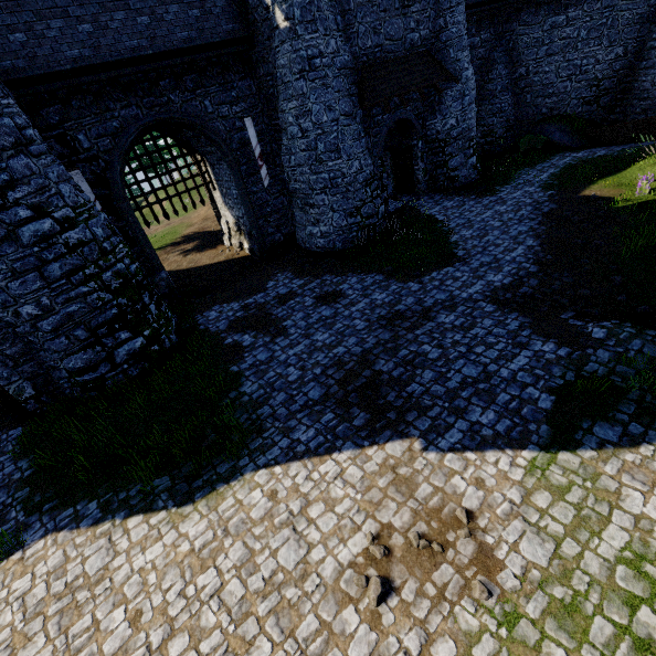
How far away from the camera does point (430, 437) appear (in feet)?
23.8

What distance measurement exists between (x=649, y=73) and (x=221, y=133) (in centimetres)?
2369

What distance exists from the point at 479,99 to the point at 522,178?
781cm

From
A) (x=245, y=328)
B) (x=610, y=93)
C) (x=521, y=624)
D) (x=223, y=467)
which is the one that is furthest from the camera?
(x=610, y=93)

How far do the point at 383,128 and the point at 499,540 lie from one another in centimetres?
1682

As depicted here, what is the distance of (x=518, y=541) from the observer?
5.49 meters

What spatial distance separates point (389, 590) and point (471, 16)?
89.2ft

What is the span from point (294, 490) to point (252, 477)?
1.09m

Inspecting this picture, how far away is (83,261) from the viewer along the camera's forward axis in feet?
33.6

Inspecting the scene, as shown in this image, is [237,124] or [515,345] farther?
[237,124]

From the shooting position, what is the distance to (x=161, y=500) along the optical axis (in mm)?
7657

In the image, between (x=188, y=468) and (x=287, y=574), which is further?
(x=188, y=468)

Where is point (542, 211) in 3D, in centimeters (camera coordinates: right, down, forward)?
(930, -504, 1514)

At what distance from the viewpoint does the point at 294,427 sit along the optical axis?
8.43 m

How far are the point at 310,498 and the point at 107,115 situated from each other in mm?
14368

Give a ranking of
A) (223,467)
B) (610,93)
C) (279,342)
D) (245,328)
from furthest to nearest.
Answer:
(610,93), (245,328), (279,342), (223,467)

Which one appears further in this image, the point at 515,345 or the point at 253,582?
the point at 515,345

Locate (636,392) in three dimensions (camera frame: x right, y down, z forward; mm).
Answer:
(6242, 1305, 7039)

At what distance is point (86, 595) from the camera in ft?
20.9

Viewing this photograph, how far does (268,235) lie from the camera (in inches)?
724

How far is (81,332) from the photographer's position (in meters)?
10.8

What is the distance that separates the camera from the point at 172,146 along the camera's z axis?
55.1 feet

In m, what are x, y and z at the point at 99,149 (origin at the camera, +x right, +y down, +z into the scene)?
(-8.18, -6.40, 12.82)
